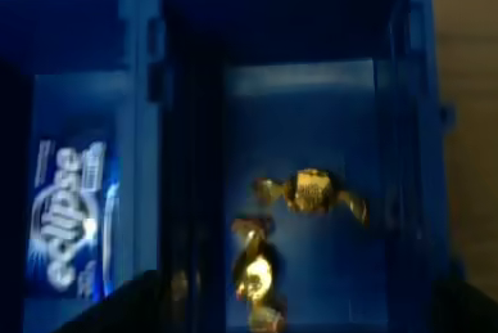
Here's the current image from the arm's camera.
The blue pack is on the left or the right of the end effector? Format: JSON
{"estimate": "left"}
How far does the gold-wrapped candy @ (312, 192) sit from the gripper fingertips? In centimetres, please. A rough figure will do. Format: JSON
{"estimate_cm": 10}
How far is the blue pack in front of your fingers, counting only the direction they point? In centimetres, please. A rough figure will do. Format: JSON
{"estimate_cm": 8}
